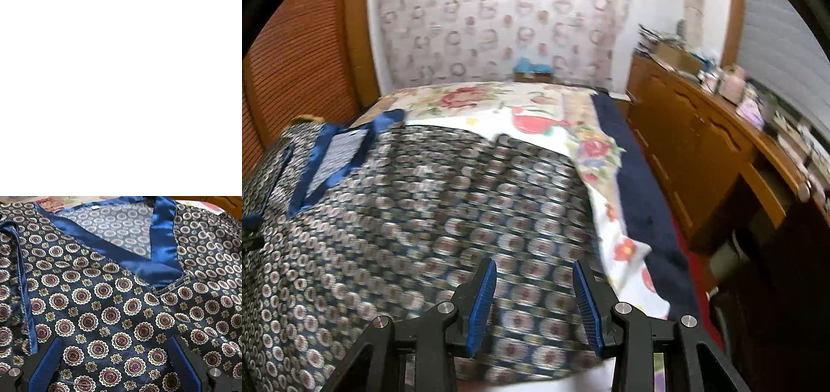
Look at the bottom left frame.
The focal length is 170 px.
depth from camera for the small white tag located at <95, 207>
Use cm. 26.3
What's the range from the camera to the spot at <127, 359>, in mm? 116
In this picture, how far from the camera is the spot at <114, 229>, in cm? 22.6
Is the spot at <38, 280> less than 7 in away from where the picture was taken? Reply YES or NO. YES
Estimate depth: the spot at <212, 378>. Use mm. 66
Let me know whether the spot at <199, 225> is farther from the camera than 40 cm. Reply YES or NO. NO
